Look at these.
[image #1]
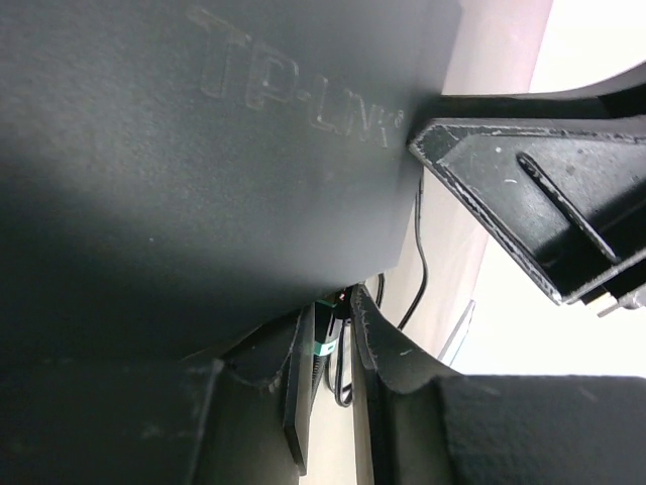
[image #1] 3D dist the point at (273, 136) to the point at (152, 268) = 0.039 m
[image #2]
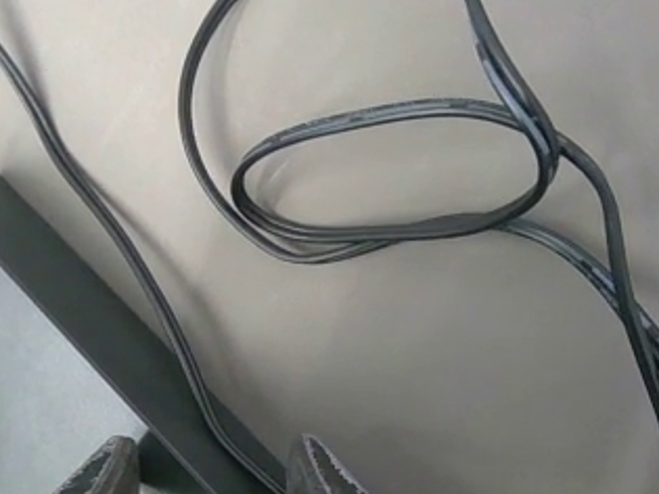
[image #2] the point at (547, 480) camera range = 0.142 m
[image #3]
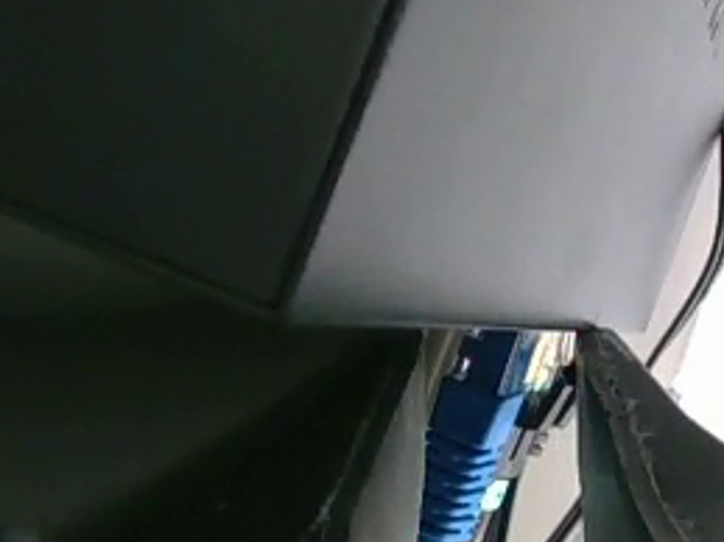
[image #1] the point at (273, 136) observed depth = 0.086 m
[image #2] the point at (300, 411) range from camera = 0.159 m
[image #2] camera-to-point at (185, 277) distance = 0.168 m
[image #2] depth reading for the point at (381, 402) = 0.153 m
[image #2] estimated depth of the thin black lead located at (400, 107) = 0.149 m
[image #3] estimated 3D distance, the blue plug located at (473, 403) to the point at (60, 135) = 0.103 m
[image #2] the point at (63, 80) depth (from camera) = 0.177 m
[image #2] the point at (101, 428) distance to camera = 0.149 m
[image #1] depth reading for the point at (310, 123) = 0.093 m
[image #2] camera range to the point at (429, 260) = 0.148 m
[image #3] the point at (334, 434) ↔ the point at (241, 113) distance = 0.050 m
